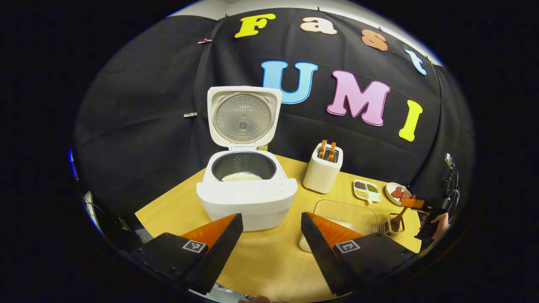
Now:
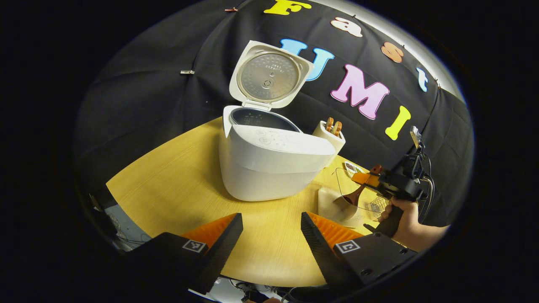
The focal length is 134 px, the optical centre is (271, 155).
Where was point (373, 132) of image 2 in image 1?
[385, 139]
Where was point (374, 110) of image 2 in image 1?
[380, 115]
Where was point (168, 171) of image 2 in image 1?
[178, 209]
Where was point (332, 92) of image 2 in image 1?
[328, 107]
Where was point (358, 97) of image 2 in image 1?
[357, 105]
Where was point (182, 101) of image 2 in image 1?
[194, 141]
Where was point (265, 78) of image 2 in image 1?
[238, 121]
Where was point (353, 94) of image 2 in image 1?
[351, 103]
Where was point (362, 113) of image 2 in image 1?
[367, 122]
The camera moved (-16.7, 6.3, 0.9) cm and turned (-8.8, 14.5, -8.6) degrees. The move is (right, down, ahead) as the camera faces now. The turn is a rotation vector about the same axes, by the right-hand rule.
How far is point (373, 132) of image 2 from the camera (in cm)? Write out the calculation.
Same point in image 1: (385, 139)
Lens distortion: too large to triangulate
Estimated depth ≈ 71.3 cm
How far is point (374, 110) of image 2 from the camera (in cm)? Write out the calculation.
Same point in image 1: (380, 115)
Lens distortion: too large to triangulate
Estimated depth ≈ 63.7 cm
